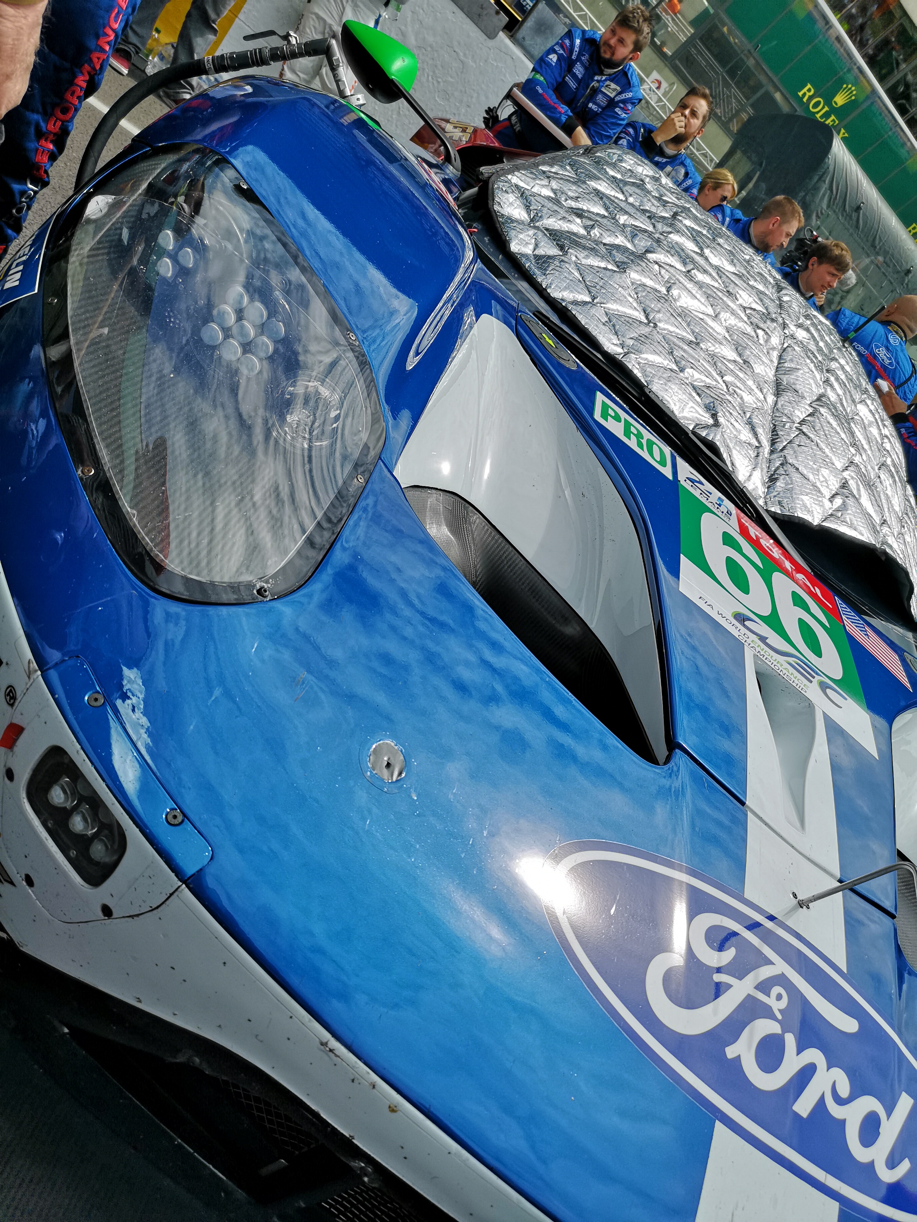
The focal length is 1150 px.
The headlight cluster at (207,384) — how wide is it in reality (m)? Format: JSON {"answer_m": 0.468}
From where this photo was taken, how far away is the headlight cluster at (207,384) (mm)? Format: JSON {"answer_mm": 1758}
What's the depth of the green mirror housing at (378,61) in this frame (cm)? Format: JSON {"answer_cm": 229.7}
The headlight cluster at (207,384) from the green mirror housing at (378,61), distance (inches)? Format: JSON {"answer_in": 37.5}
